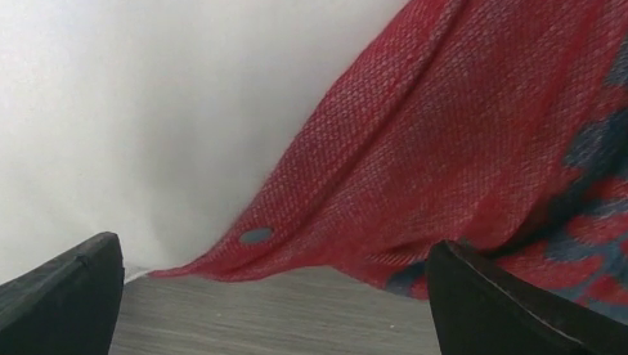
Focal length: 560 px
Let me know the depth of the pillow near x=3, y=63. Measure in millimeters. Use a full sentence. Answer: In this image, the depth of the pillow near x=3, y=63 is roughly 176 mm.
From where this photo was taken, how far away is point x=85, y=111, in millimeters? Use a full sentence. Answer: Point x=85, y=111 sits 173 mm from the camera.
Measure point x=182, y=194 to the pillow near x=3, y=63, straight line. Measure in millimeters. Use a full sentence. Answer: The estimated distance from the pillow near x=3, y=63 to point x=182, y=194 is 73 mm.
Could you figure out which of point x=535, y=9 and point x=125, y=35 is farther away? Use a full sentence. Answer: Measured from the camera, the farther of point x=535, y=9 and point x=125, y=35 is point x=125, y=35.
